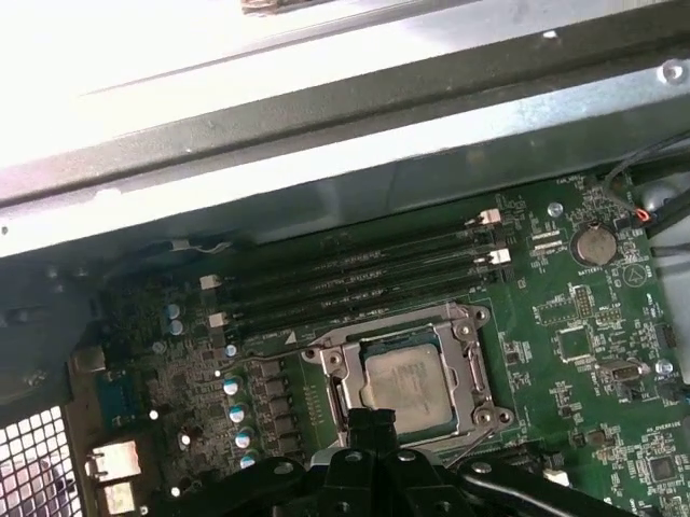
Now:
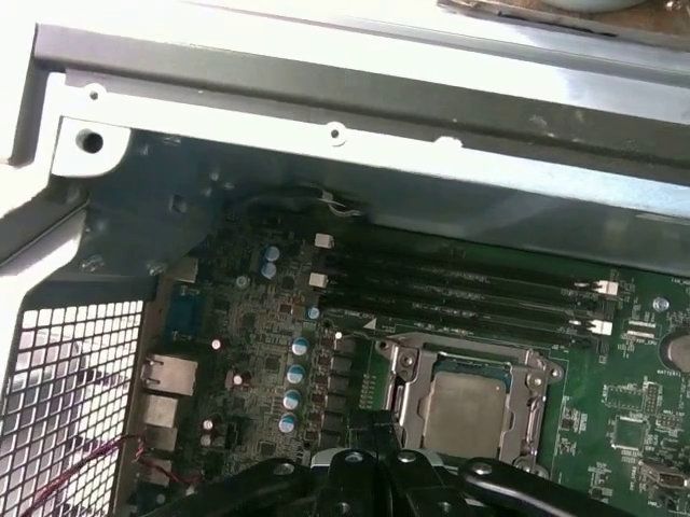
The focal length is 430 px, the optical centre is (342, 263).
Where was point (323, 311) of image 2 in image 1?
[243, 344]
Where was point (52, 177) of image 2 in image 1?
out of view
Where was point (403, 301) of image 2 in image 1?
[312, 304]
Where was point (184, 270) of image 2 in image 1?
[92, 361]
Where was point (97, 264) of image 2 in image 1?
out of view
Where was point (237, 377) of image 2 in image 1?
[184, 437]
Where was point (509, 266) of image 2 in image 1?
[397, 232]
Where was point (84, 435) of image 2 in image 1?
out of view
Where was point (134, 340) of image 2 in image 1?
[63, 445]
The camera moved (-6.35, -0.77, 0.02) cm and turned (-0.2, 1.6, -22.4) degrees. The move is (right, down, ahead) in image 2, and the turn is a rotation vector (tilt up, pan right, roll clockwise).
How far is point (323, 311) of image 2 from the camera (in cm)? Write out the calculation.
Match in image 1: (243, 344)
Lens distortion: small
Without the rotation = (243, 344) rotated by (0.2, -1.6, 22.4) degrees = (207, 297)
Shift in x = 207 - 323 = -116 px
Pixels from centre = 207 - 342 = -135 px
Depth = (focal length × move right - pixels from centre × move ahead) / shift = (430 × (-6.35) - (-135) × 0.02) / (-116) = (-2730.5 - (-2.7)) / (-116) = -2727.8 / (-116) = 23.5 cm
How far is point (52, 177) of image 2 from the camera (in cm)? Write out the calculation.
Match in image 1: out of view, so can't triangulate
Depth by eye ≈ 8.9 cm
